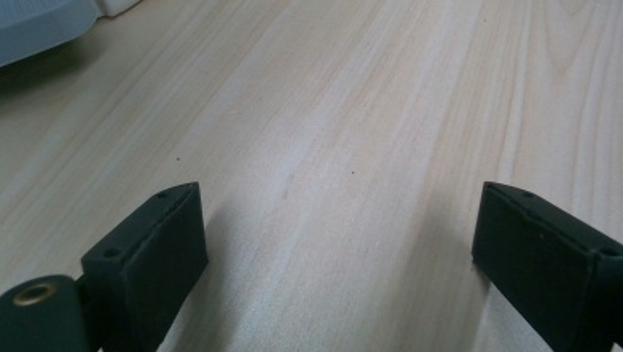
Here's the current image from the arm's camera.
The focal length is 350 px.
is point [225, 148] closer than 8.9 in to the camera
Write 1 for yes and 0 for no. 1
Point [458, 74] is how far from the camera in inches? 5.5 in
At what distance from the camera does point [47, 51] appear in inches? 5.6 in
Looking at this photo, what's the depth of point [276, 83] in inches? 5.3 in
